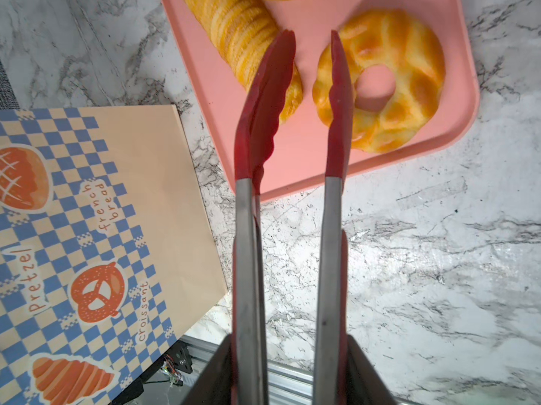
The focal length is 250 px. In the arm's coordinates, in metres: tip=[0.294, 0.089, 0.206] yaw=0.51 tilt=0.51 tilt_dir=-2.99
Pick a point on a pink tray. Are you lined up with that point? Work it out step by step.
Pink tray: at (312, 15)
Spot straight below the gripper: (287, 349)
Gap right in the picture ≈ -0.072 m (as if seen from straight overhead; perspective puts the point's pixel right of the landing spot)
Gap up in the picture ≈ 0.166 m
Picture right, in the arm's axes = (cos(yaw), sin(yaw)) = (cos(0.51), sin(0.51)) = (0.873, 0.488)
Picture up, in the arm's axes = (-sin(yaw), cos(yaw)) = (-0.488, 0.873)
Move = gap right × picture right + gap up × picture up = -0.072 × (0.873, 0.488) + 0.166 × (-0.488, 0.873) = (-0.144, 0.110) m
Target = tip + move = (0.294, 0.089) + (-0.144, 0.110) = (0.150, 0.199) m
Length of the move = √((-0.144)² + 0.110²) = 0.181 m
Lined up (within 0.02 m)? 0.181 ≥ 0.02, so no
